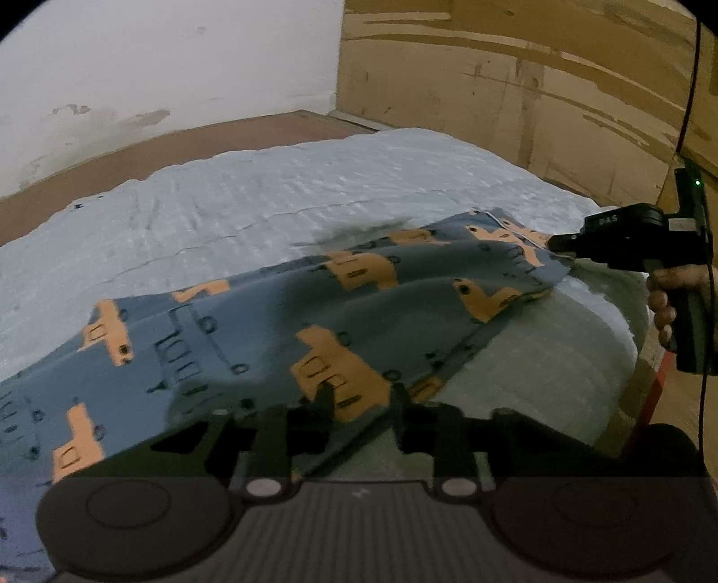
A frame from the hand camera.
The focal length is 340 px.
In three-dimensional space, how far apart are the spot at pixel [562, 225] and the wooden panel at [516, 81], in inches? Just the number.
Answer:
21.0
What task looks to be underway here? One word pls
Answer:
Folding
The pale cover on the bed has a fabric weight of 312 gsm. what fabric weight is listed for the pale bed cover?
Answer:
312 gsm
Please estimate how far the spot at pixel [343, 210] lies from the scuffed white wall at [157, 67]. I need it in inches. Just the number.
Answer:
44.7
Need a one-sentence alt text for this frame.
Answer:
A hand-held black gripper device reaches the far end of a blue cloth with orange vehicle prints on a bed.
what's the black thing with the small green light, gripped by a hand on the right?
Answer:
a hand-held gripper device
